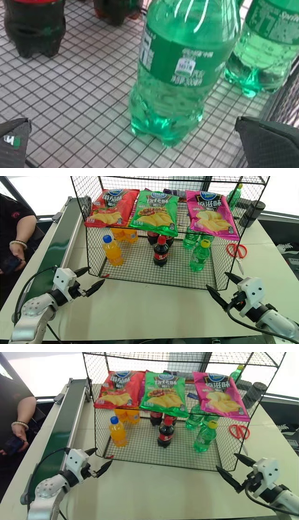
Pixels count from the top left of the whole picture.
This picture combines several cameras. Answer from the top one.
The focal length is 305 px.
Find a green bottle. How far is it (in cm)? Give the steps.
Location: (184, 47)
Endpoints: (146, 21), (236, 42)
Span in pixels = sqrt((236 - 146)^2 + (42 - 21)^2) = 92 px
True span: about 5.9 cm
Distance = focal length * true span / span in pixels = 305 * 5.9 / 92 = 19.6 cm
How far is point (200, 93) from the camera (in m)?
0.21
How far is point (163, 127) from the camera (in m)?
0.24
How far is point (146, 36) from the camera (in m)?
0.21
